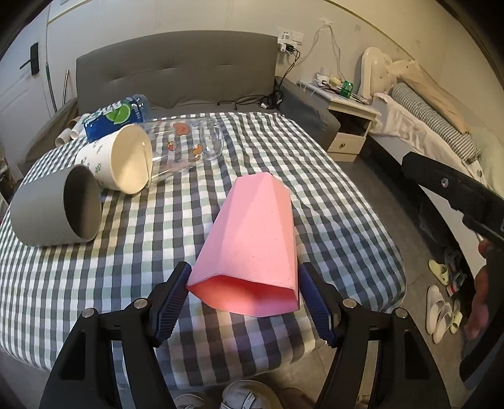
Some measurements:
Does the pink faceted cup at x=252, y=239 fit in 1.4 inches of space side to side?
No.
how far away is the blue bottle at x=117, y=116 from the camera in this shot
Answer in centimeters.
21 centimeters.
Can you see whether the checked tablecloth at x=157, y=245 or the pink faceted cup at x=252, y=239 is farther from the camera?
The checked tablecloth.
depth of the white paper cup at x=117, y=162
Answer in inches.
6 inches.
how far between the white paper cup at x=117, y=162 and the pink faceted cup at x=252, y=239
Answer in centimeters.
14 centimeters.
